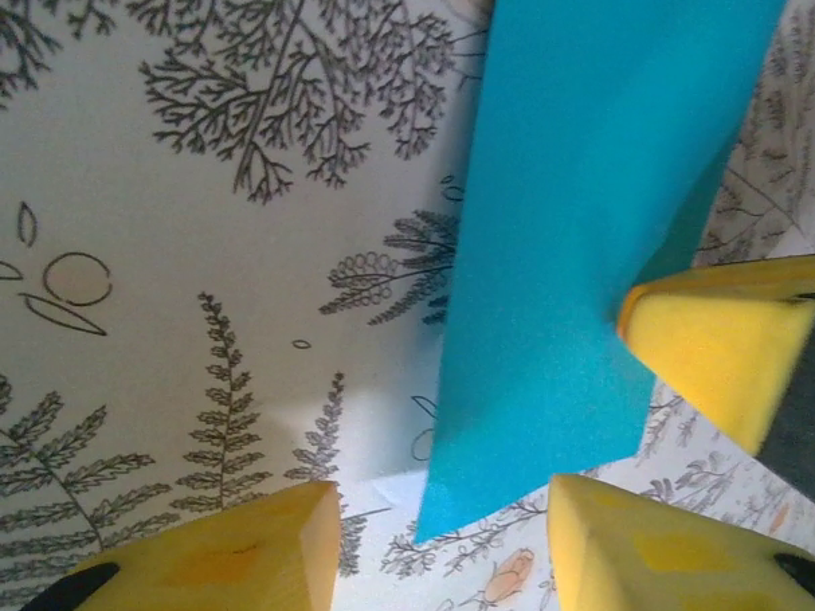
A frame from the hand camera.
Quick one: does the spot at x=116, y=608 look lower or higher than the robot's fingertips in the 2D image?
Lower.
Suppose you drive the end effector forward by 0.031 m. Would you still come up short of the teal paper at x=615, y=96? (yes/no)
Yes.
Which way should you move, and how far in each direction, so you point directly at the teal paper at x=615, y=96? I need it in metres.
0.038 m to the right; 0.065 m up.
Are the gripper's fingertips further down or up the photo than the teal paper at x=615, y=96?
Down.
